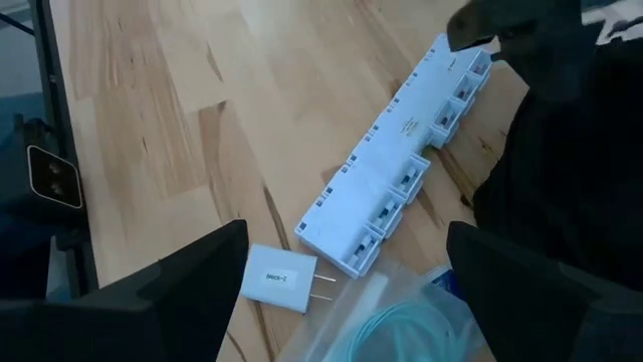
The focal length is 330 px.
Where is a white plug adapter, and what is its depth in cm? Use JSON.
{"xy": [283, 282], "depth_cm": 21.8}
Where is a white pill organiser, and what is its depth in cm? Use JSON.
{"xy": [402, 171], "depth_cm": 24.0}
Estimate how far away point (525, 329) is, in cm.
7.2
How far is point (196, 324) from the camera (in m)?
0.070
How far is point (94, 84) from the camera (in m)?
0.305
